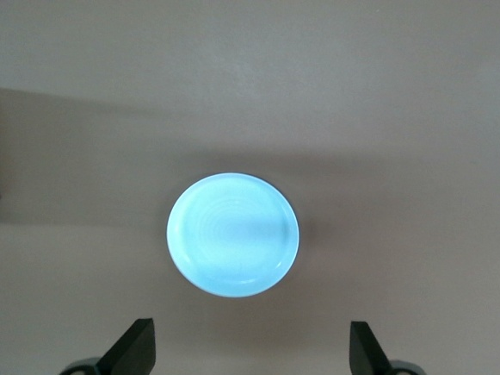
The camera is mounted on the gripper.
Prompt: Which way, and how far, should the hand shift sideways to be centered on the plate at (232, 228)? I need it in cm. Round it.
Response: My estimate is 5 centimeters to the left.

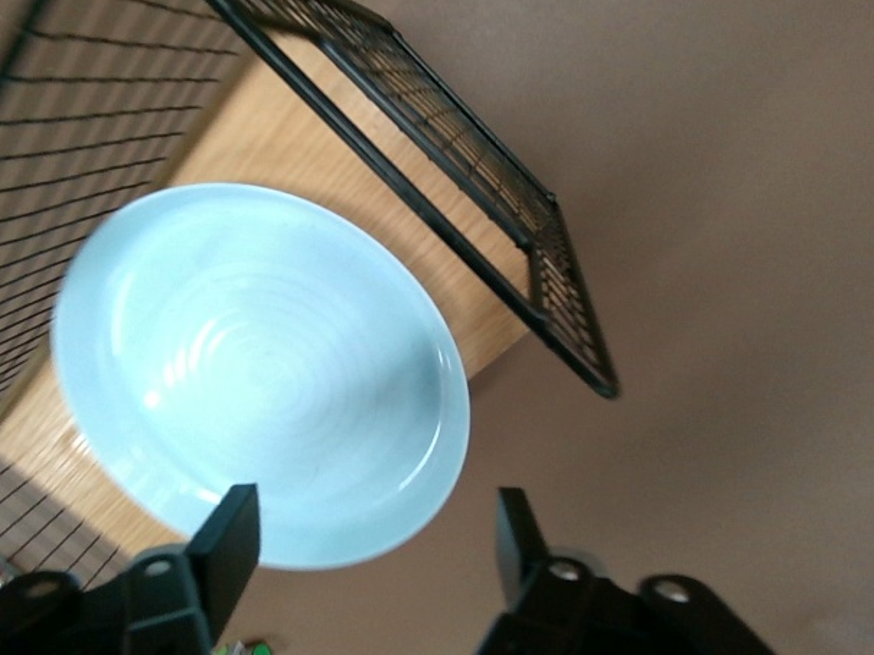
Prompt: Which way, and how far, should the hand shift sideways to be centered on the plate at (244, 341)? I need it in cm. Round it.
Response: My estimate is 6 centimeters to the left.

